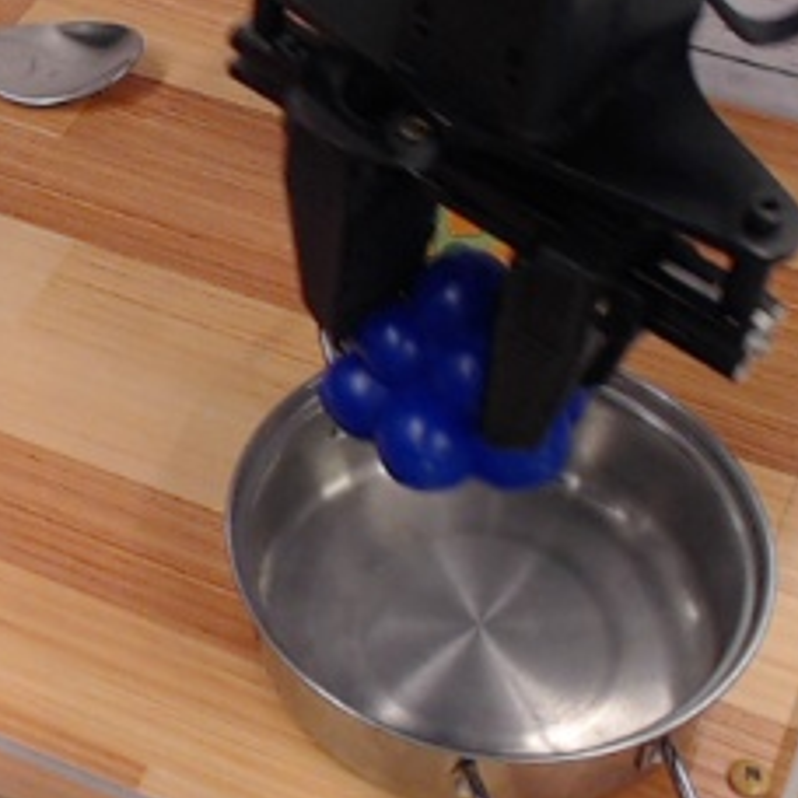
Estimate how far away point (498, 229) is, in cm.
34.0
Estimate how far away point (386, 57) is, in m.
0.329
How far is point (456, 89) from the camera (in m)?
0.318
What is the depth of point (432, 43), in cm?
31.6
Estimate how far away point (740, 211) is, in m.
0.305
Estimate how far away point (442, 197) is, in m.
0.345
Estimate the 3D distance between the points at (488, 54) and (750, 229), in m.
0.045
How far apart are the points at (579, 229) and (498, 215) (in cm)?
1.5
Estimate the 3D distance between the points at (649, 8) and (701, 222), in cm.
3.5
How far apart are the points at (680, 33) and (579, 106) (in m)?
0.027
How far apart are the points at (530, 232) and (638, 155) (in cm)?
2.7
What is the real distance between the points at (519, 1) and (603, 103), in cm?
3.0
